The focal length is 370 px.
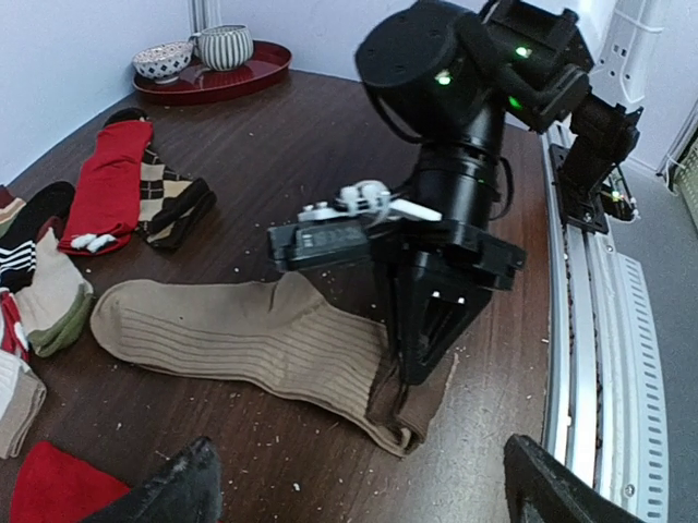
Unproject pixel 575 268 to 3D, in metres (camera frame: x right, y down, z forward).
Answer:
(0.230, -0.004, 0.345)

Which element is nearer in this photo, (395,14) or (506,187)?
(395,14)

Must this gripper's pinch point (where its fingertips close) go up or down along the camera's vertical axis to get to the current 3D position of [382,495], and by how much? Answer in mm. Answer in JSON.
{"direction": "down", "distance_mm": 88}

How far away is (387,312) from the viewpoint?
0.785ft

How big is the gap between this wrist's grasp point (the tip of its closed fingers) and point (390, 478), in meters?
0.141

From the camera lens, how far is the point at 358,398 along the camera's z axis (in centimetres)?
23.4

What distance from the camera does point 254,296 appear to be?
28.0cm

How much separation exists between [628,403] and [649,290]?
16.4cm

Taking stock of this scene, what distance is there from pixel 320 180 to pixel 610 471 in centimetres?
39.2

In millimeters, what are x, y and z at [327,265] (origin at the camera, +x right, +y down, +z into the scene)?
(-17, -3, 193)

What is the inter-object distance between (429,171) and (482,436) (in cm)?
18.4

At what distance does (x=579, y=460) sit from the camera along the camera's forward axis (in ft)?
0.712

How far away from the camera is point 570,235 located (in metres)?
0.379

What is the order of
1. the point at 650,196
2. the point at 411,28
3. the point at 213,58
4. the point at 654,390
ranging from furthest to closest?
1. the point at 213,58
2. the point at 650,196
3. the point at 654,390
4. the point at 411,28

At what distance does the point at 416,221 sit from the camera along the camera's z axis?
0.206 metres

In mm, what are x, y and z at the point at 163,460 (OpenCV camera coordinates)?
(-129, 124, 196)

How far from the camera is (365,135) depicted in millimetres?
461

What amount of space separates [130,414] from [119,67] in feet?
2.021

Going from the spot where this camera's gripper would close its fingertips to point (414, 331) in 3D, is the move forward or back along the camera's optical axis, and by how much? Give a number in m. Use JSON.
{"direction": "forward", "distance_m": 0.126}

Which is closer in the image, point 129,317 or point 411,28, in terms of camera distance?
point 411,28

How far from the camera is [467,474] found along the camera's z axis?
0.695 feet

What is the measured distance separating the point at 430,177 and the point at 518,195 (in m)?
0.247

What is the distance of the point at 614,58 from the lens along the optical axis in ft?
0.922

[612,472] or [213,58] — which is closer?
[612,472]

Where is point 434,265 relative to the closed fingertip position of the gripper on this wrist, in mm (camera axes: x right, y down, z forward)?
(43, -56, 115)

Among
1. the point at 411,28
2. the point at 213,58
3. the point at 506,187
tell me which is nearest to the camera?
the point at 411,28

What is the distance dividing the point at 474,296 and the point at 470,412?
8.6cm
